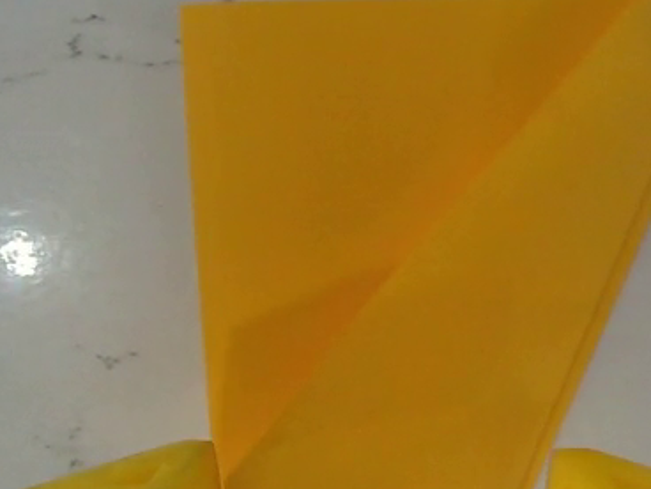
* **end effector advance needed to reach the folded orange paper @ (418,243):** 3.1 cm
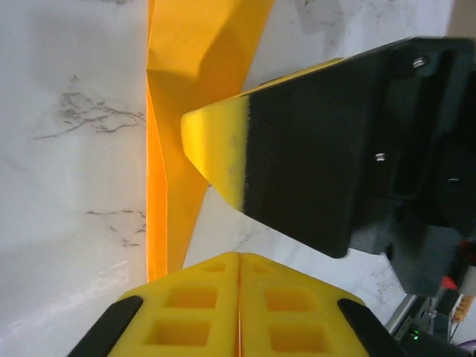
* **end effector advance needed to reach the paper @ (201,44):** 6.5 cm
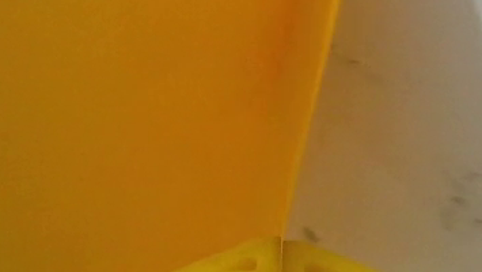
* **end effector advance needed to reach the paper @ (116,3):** 3.0 cm
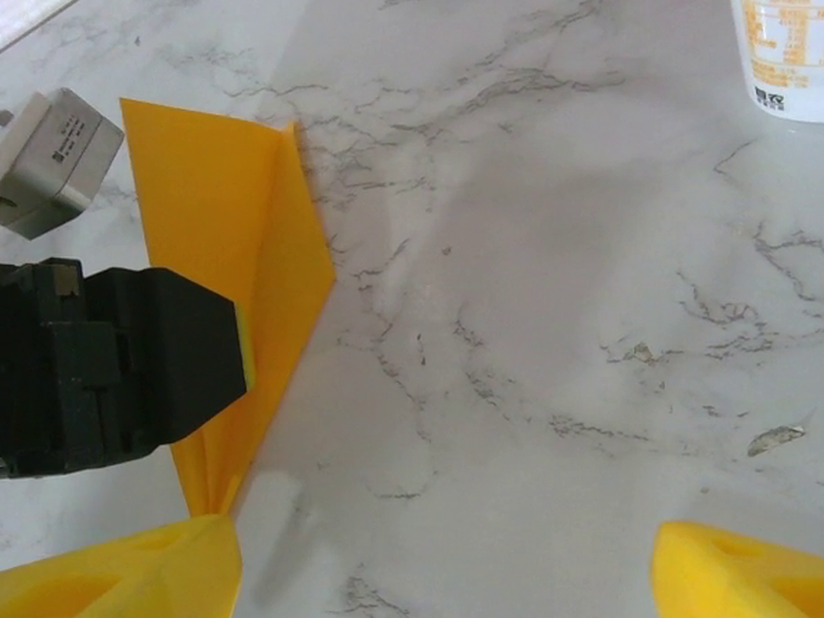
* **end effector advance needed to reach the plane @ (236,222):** 18.3 cm
